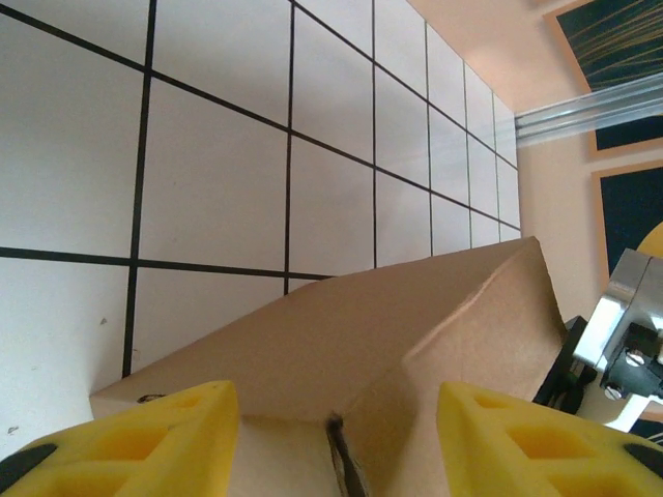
[request] how far is it point x=524, y=138 to point x=135, y=434
(in cm) Round it. Say it as you would aloud.
[reply] seventy-five centimetres
[request] What's the camera's distance to point x=145, y=307, in cm? Round it. Say it as you would aloud.
[reply] twenty centimetres
[request] Could you work out the distance between point x=305, y=290 and point x=21, y=101, in cm? Round it. Say it as you would aloud.
[reply] seventeen centimetres
[request] Can you tell how far point x=42, y=63 is from the camera, in cm? Round it. Say it as you would aloud.
[reply] eighteen centimetres
[request] What's the z-distance of point x=305, y=290 from the camera, in cm? Round it. Say it as you would aloud.
[reply] twenty-seven centimetres
